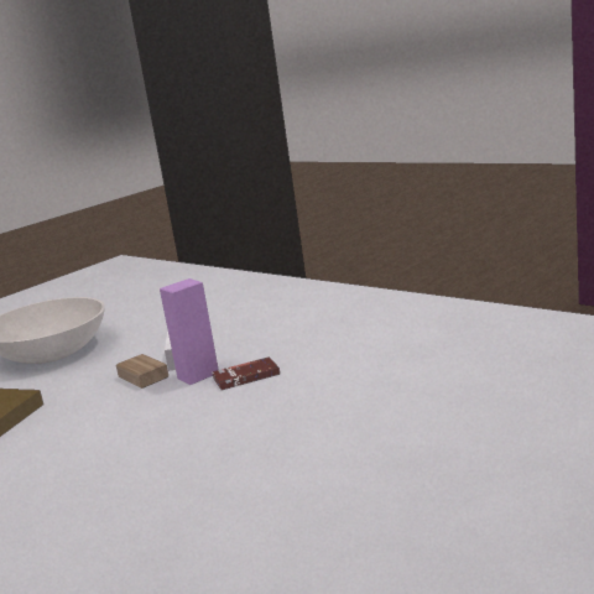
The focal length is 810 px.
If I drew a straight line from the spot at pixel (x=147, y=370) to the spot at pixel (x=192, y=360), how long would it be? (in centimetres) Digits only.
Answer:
4.5
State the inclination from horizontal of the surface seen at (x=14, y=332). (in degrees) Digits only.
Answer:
52
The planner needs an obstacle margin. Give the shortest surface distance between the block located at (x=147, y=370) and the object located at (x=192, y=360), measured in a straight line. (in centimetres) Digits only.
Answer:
1.1
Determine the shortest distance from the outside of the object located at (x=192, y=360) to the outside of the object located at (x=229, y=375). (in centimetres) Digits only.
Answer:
0.6
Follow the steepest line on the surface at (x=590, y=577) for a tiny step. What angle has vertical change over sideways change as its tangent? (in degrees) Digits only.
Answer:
0
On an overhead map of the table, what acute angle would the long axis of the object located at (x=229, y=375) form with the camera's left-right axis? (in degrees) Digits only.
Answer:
20
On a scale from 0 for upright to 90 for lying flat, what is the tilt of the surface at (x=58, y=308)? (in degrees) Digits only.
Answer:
25
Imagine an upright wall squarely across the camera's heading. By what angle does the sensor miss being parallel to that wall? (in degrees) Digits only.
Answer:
18
